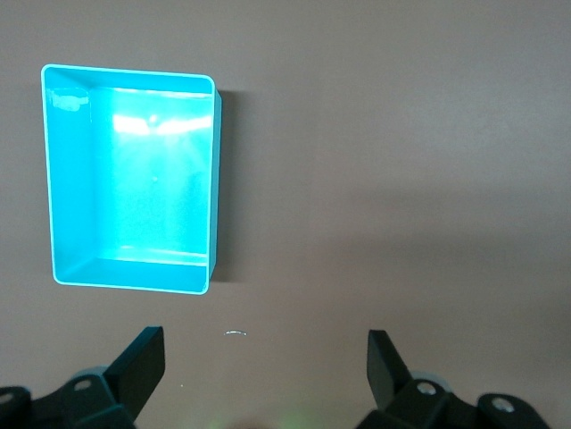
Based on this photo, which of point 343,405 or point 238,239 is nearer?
point 238,239

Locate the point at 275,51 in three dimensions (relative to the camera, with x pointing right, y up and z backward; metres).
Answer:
(-0.022, 0.274, -0.565)

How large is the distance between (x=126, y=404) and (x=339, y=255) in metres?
0.53

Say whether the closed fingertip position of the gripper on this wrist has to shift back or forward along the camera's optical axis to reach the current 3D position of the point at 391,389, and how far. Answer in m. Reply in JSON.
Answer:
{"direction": "back", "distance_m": 0.047}

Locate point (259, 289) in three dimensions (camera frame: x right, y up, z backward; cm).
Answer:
(-5.4, -13.0, -63.6)

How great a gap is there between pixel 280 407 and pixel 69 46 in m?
0.75

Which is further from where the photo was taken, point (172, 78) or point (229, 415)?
point (229, 415)

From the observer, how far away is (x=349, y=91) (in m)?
0.58

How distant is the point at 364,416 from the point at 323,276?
1.000 feet

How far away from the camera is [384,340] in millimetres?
138

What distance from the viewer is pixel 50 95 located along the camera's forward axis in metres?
0.48

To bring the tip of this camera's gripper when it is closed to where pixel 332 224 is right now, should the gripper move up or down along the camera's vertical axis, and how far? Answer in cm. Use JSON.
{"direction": "up", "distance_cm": 5.1}

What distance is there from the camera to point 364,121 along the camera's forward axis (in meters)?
0.58

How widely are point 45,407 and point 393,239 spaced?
22.81 inches

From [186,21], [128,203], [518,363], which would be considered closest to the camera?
[186,21]

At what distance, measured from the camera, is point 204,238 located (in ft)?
2.03

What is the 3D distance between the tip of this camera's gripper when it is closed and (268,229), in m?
0.46

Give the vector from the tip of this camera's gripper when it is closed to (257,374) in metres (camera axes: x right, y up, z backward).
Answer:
(-0.050, -0.238, -0.501)

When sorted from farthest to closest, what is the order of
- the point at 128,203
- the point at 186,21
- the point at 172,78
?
1. the point at 128,203
2. the point at 186,21
3. the point at 172,78

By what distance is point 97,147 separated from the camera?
58.8cm

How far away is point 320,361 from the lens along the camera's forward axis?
2.169 ft

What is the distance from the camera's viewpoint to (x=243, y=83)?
0.57 m

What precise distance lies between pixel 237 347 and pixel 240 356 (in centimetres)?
1.9

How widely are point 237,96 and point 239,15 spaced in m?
0.13

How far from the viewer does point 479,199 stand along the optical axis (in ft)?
1.99

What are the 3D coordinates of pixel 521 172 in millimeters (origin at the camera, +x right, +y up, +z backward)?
(408, 79, -599)

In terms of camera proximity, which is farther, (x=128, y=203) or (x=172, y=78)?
(x=128, y=203)
